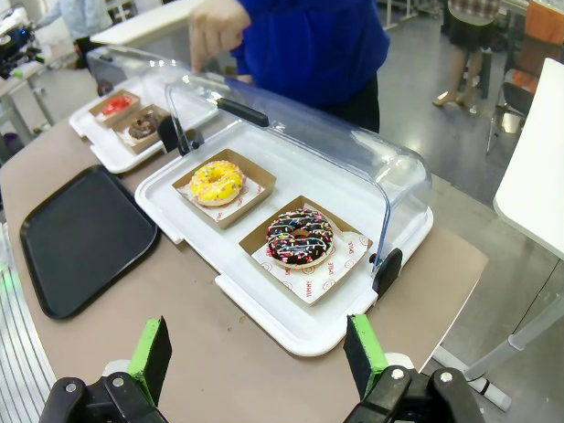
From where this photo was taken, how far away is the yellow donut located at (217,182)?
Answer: around 54.8cm
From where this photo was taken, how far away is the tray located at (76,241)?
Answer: around 54.5cm
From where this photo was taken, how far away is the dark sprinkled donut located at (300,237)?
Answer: around 45.2cm
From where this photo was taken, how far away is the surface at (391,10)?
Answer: around 413.4cm
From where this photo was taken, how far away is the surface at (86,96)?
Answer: around 274.0cm
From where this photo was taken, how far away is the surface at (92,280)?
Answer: around 48.5cm
